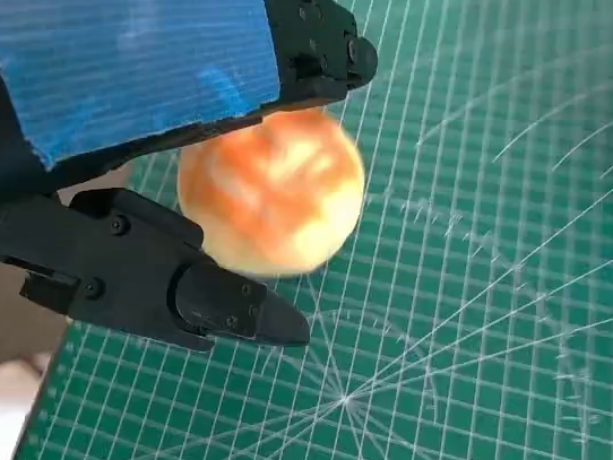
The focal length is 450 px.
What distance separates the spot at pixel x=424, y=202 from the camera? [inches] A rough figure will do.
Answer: 8 in
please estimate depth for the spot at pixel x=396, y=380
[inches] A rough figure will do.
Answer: 7 in
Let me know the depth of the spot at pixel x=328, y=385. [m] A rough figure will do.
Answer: 0.18 m
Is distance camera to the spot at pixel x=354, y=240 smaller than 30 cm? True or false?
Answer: true
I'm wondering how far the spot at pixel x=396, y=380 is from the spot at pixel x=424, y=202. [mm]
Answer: 77 mm
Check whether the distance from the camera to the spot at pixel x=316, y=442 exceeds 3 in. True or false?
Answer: true
